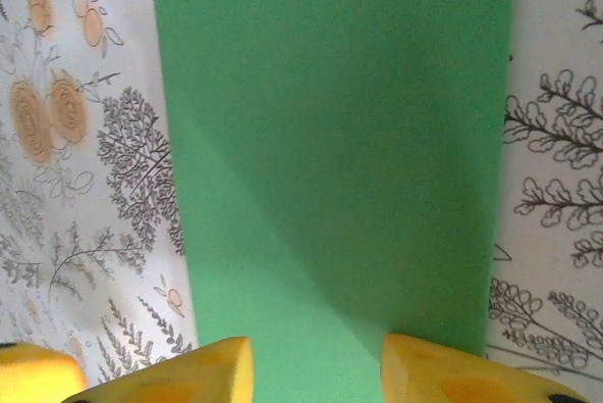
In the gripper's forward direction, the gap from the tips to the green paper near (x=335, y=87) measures 2.4 centimetres.
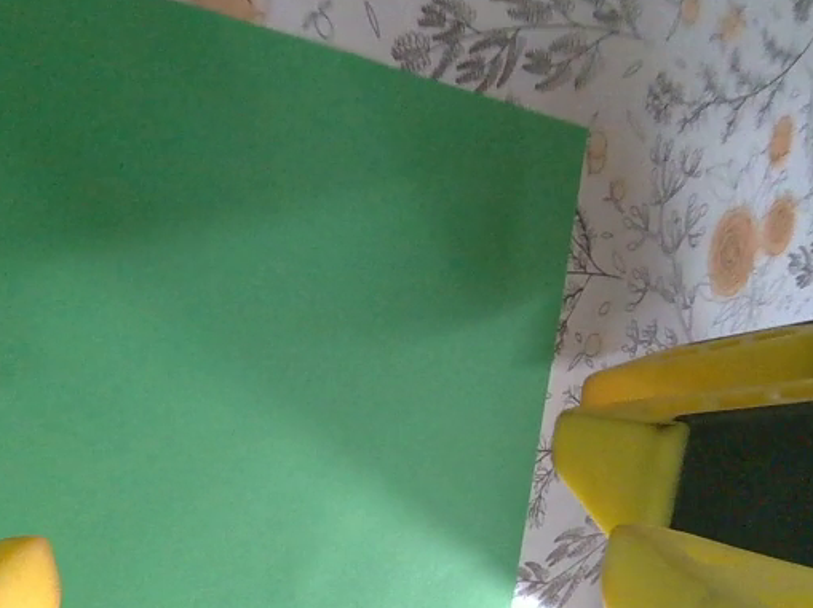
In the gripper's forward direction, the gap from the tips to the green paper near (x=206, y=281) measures 6.4 centimetres.
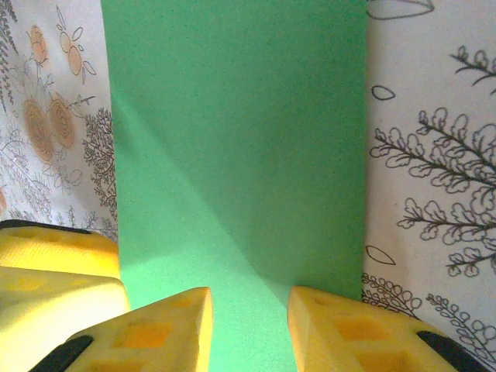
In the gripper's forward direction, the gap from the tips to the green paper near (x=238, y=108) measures 1.7 centimetres.
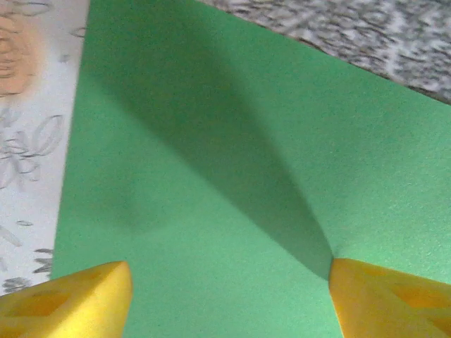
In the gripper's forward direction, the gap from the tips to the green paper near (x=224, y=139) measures 1.1 centimetres.
